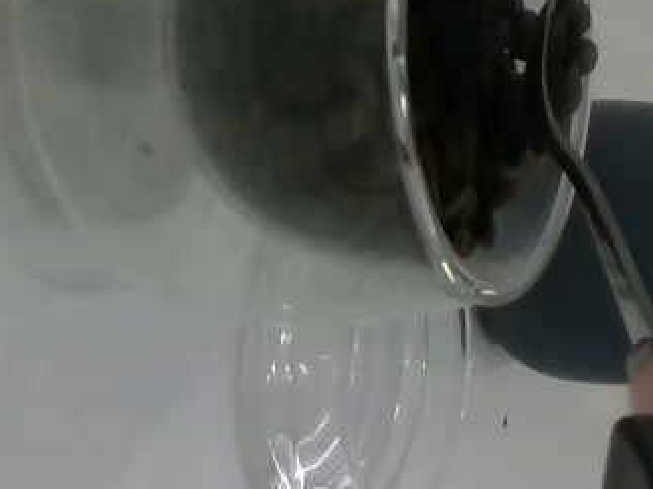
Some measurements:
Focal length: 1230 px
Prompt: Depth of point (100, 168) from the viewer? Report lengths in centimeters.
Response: It's about 24.0 cm away.

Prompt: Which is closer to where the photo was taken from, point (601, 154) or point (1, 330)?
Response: It looks like point (1, 330) is nearer.

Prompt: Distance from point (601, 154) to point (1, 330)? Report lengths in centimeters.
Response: About 22.3 cm, straight-line.

